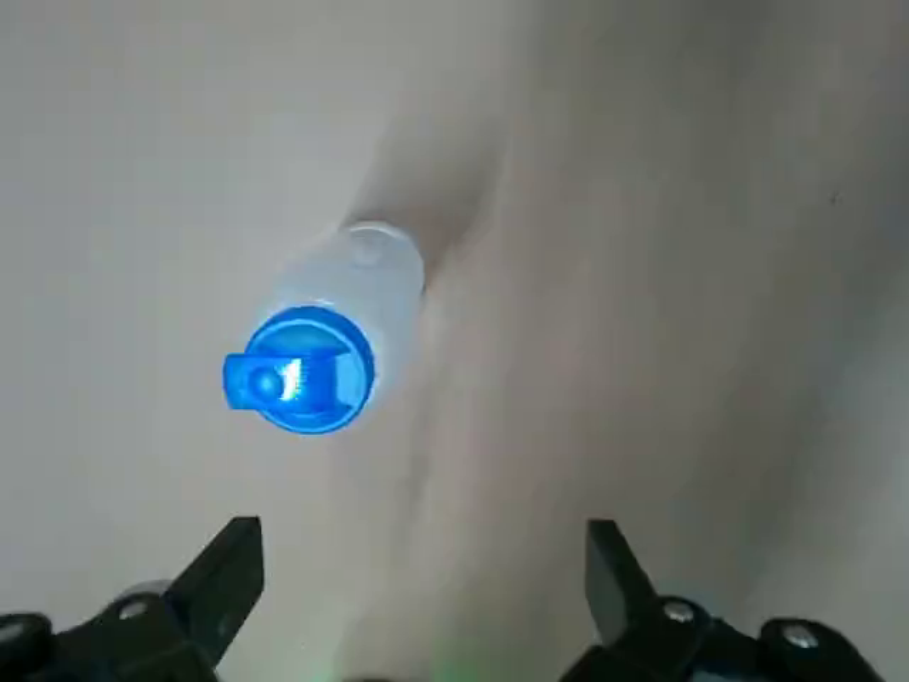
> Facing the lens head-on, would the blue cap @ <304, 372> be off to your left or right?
Right.
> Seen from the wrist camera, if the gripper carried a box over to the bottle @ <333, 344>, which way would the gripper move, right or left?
Left.
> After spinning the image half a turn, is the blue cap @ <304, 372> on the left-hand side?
No.
